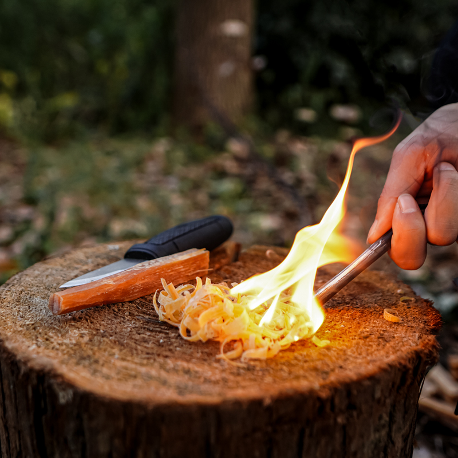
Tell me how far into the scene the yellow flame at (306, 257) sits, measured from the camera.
51.2 centimetres
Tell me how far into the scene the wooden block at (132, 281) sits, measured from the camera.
49.7 centimetres
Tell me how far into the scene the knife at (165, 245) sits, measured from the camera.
55.6 centimetres
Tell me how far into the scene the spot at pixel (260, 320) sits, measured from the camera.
46.2 centimetres
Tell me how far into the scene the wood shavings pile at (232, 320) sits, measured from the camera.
44.4 centimetres
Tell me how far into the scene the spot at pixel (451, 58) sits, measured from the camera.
58.7 centimetres
